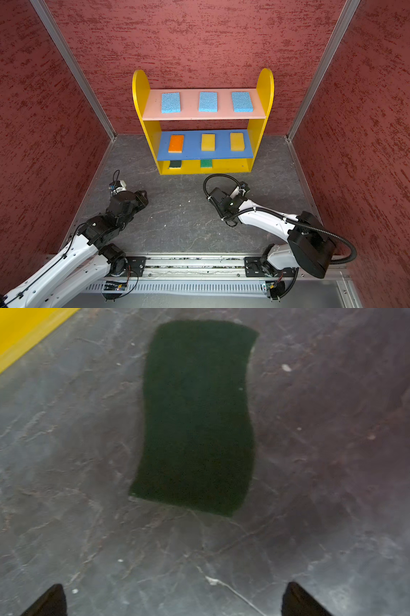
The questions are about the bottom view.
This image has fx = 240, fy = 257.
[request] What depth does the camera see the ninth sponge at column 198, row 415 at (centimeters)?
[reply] 16.9 centimeters
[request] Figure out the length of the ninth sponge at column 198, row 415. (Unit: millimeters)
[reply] 129 millimeters
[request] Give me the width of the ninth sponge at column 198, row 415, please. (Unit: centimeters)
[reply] 7.6 centimeters
